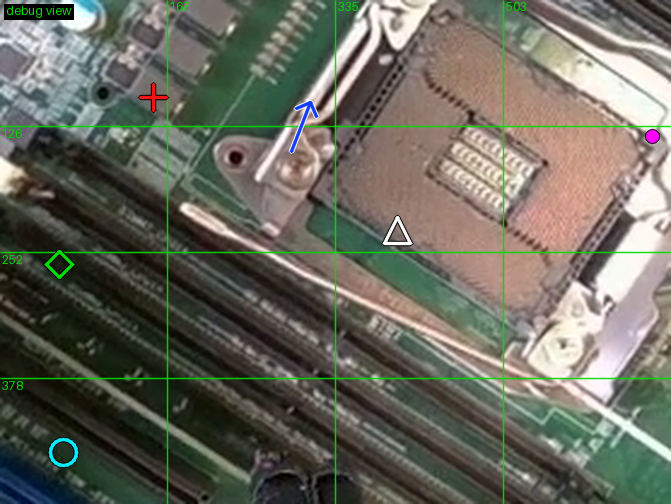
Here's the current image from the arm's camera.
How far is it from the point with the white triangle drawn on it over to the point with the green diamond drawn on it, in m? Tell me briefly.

About 0.074 m.

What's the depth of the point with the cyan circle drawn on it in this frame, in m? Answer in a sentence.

I'd estimate 0.212 m.

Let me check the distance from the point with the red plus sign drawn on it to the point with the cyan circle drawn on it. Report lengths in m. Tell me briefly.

Just about 0.083 m.

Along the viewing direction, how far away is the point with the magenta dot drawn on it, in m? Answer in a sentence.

It's 0.212 m away.

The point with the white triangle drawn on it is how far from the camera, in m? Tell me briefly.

Approximately 0.210 m.

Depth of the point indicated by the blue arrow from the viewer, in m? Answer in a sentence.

I'd estimate 0.207 m.

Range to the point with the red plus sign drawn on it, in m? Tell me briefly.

Close to 0.200 m.

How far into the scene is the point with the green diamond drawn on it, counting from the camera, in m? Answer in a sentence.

It's about 0.204 m away.

